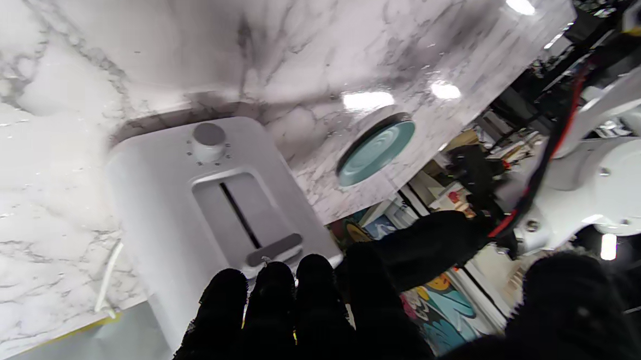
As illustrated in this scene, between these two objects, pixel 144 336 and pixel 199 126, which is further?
pixel 144 336

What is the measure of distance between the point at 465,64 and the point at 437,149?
1.457 feet

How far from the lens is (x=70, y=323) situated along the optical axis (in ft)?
1.438

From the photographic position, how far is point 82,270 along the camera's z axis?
35.2 cm

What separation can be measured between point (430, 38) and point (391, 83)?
7.3 cm

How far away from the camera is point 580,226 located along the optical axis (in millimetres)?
249

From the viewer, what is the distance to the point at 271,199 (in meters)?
0.233

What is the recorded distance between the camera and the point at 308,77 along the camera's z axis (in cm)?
31.0

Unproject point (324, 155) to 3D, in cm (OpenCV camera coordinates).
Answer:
(0.7, -4.0, 48.4)

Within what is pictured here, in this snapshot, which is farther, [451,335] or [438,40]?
[451,335]

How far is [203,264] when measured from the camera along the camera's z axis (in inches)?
7.39

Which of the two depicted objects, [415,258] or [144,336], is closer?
[415,258]

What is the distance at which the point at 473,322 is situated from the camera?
1.130m

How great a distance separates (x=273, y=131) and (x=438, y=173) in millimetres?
2690

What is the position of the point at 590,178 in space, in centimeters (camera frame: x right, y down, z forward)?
(21.9, -0.2, 23.8)

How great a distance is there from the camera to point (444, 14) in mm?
358

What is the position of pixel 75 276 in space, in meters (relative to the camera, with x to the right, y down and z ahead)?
(-0.291, 0.115, 0.353)

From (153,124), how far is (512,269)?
276.9 cm

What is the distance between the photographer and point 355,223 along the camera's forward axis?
1.349m

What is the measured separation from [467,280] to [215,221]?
4.206ft

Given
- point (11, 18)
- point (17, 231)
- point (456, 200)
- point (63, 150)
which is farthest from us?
point (456, 200)

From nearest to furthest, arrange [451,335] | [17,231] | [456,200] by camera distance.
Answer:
[17,231] < [451,335] < [456,200]

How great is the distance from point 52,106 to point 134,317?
797mm
